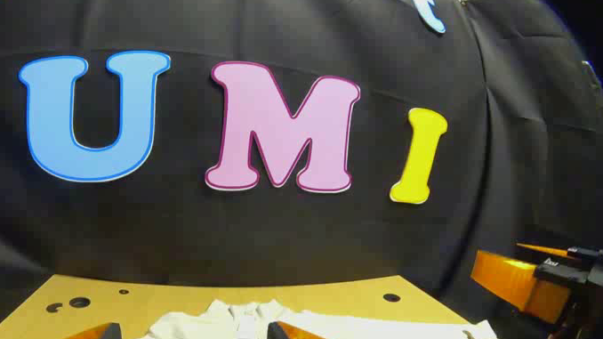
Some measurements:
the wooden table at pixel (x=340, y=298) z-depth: 713 millimetres
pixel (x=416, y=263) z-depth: 891 millimetres
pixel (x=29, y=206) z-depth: 440 millimetres
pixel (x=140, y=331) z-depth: 422 millimetres
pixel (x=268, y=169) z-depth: 622 millimetres
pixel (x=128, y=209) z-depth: 542 millimetres
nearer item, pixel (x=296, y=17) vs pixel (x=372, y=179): pixel (x=296, y=17)
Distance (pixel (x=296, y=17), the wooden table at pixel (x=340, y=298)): 811 millimetres
